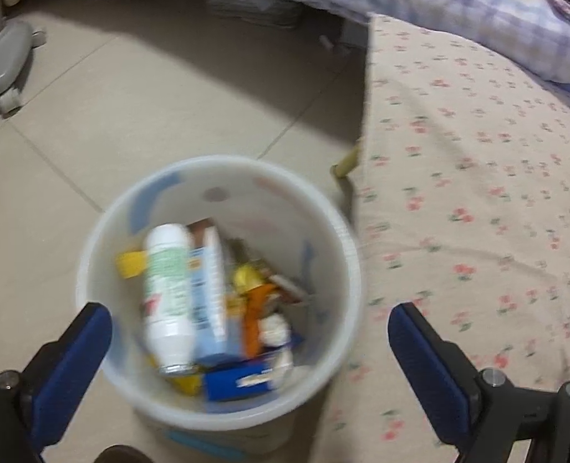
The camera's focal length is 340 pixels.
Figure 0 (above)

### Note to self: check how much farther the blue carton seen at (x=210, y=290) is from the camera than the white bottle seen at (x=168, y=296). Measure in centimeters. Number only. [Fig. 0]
3.5

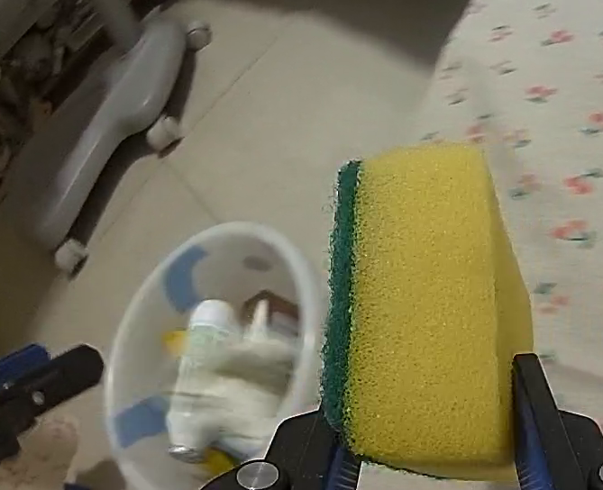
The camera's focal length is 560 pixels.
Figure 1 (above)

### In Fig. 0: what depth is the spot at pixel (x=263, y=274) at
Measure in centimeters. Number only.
31.7

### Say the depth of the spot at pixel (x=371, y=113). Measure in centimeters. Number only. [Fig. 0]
27.9

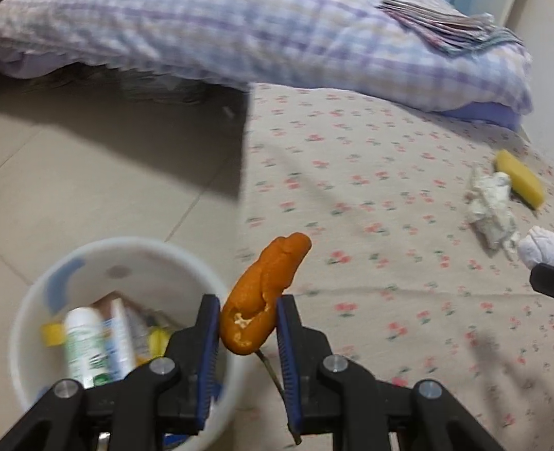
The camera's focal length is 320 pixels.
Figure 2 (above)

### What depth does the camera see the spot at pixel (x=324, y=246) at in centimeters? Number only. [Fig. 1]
73.3

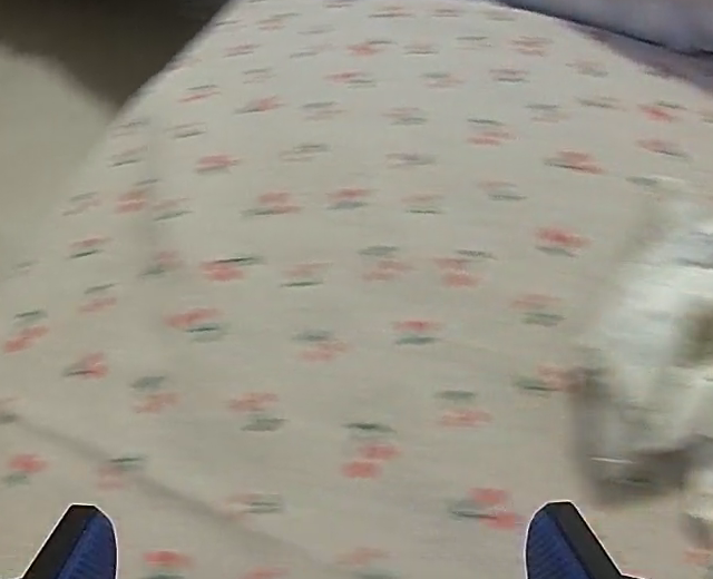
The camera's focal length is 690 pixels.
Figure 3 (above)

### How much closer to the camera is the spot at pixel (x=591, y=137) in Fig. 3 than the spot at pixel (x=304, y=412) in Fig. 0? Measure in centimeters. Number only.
15.4

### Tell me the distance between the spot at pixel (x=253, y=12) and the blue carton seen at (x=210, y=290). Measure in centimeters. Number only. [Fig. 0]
82.1

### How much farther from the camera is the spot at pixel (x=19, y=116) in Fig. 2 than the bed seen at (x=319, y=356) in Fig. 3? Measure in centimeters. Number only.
53.2

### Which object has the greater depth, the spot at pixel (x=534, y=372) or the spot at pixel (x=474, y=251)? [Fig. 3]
spot at pixel (x=474, y=251)

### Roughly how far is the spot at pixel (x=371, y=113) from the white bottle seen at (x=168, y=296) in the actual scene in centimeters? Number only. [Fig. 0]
22.1

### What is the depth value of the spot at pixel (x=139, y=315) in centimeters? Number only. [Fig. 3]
24.9

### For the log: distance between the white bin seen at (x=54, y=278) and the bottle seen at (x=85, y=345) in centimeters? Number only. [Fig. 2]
6.2

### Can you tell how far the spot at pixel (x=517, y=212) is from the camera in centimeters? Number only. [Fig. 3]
26.6

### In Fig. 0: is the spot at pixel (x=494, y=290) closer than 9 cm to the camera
no

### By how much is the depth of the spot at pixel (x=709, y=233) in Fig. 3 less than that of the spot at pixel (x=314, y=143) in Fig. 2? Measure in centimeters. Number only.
15.7

